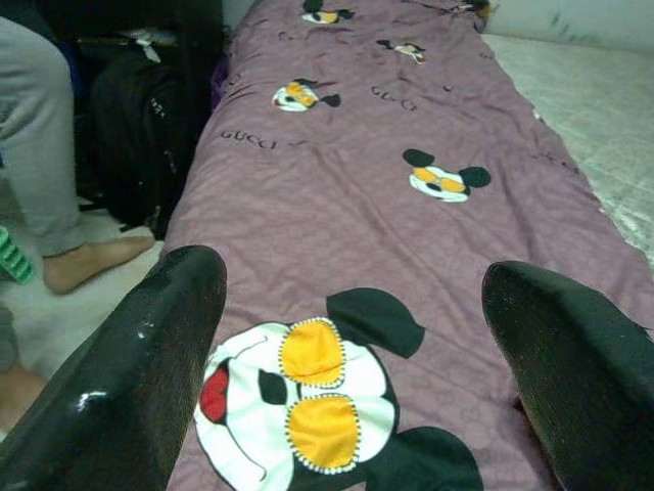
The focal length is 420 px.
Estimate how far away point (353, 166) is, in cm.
66.1
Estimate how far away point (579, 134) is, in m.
0.86
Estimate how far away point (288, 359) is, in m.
0.41
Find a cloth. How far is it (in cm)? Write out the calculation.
Location: (37, 148)
Opposite edges: (30, 31), (46, 256)
Size in the image = √((46 − 30)² + (256 − 31)²) = 226 px
Real size ≈ 43.6 cm
Depth = focal length × real size / size in the image = 420 × 43.6 / 226 = 81.0 cm
